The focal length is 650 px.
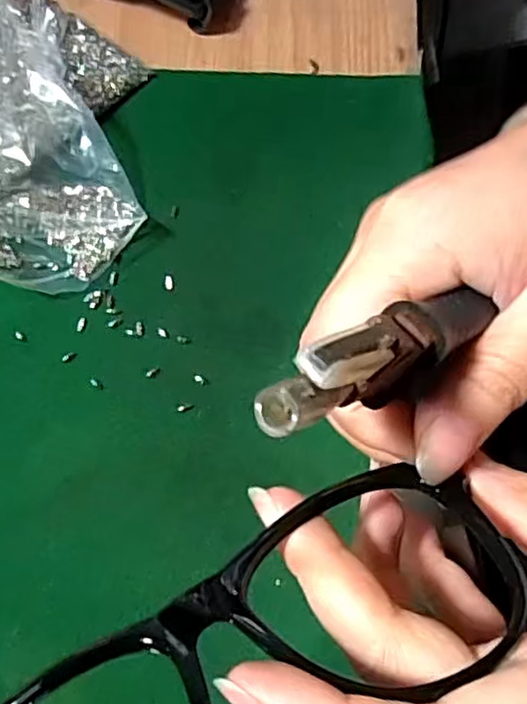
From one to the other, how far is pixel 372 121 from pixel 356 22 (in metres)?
0.067

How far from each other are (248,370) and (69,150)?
141mm

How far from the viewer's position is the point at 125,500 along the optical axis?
10.89 inches

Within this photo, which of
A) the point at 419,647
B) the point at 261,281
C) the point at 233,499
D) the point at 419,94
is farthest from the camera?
the point at 419,94

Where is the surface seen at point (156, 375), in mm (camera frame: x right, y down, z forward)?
(-50, 12, 296)

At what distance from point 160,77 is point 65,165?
0.249ft

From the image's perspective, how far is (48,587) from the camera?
0.258m

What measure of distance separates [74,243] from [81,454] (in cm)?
10.5

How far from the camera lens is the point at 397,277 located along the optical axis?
0.155 meters

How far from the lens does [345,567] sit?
14.9 centimetres

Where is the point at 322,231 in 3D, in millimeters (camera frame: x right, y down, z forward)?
(27, -57, 326)

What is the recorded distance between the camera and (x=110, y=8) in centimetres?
36.9

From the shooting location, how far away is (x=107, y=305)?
0.307 m

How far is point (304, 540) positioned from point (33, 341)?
0.637 feet

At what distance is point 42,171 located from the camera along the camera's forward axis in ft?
1.045

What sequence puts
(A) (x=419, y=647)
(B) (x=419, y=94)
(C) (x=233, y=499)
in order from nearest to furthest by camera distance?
1. (A) (x=419, y=647)
2. (C) (x=233, y=499)
3. (B) (x=419, y=94)

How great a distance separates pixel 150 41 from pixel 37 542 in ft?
0.887

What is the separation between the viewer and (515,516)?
162 mm

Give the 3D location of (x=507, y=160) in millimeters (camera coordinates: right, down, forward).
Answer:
(54, -43, 156)

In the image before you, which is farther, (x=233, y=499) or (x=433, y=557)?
(x=233, y=499)

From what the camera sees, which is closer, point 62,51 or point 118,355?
point 118,355

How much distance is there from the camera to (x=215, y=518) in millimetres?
275
